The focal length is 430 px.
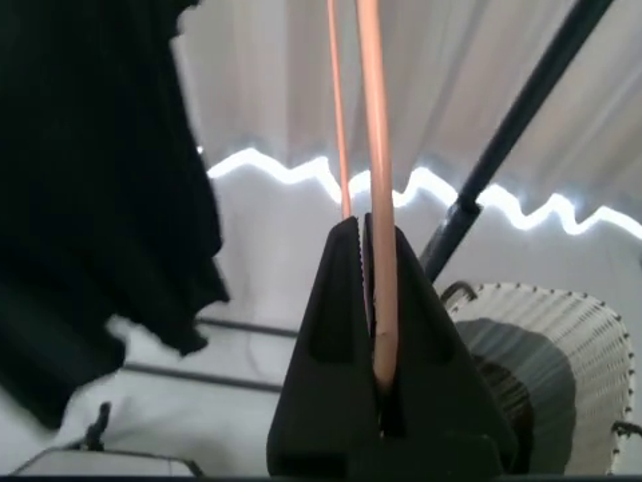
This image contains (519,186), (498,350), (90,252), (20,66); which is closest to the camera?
(20,66)

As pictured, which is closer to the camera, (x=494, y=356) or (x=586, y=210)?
(x=494, y=356)

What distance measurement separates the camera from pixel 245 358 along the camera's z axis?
3.604ft

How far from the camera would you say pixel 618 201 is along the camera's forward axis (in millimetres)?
1279

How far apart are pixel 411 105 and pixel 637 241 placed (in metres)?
0.930

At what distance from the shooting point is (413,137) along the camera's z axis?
119.3cm

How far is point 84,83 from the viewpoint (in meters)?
0.381

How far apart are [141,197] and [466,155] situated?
981 mm

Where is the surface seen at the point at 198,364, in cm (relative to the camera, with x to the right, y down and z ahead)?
(-30.7, 31.0, 108.0)

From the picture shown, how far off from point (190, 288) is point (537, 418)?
78.6cm

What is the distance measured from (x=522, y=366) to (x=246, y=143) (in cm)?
100.6

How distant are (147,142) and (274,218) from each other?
841 millimetres

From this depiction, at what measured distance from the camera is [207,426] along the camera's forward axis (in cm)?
100.9

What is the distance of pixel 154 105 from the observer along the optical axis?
465mm

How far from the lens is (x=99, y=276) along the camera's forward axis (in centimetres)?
48.5

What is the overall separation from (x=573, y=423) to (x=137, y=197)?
83.4 centimetres

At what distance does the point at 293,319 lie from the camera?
1.166 metres

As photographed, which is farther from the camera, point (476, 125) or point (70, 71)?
point (476, 125)

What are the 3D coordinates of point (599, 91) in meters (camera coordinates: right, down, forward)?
(0.640, -0.342, 0.964)

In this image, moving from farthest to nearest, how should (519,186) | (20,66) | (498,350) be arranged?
(519,186), (498,350), (20,66)

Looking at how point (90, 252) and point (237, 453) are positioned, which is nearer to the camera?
point (90, 252)

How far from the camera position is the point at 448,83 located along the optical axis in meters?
1.012

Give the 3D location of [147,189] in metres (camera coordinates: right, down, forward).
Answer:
(-0.204, -0.061, 0.507)
